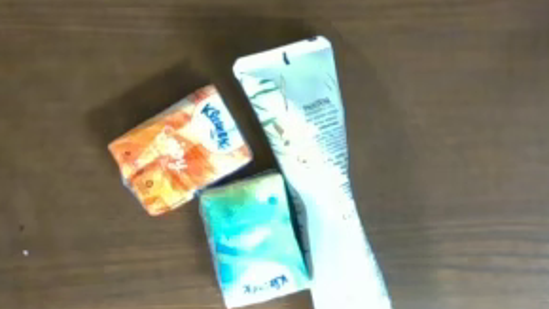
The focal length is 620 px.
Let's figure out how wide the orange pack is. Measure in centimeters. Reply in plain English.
Best guess: 5.1 cm.

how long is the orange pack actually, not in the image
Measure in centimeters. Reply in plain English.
7.6 cm.

